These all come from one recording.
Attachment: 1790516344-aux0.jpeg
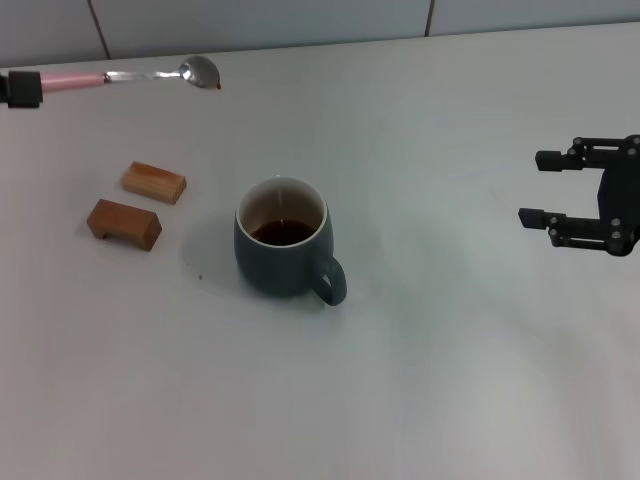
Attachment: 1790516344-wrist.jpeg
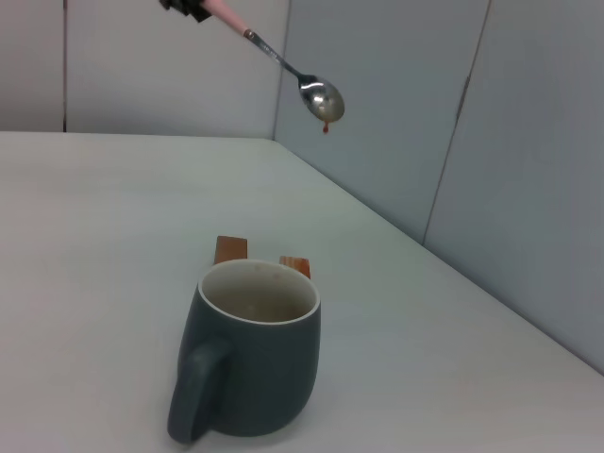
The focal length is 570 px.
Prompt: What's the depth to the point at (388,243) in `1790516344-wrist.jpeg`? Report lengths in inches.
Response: 27.2 inches.

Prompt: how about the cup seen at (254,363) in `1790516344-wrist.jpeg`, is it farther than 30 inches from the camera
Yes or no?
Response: No.

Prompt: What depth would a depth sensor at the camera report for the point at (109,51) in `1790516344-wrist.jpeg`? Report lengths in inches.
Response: 34.3 inches.

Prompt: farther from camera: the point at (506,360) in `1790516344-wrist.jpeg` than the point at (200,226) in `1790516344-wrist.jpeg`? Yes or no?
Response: No.

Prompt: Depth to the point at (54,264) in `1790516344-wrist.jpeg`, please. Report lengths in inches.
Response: 20.2 inches.

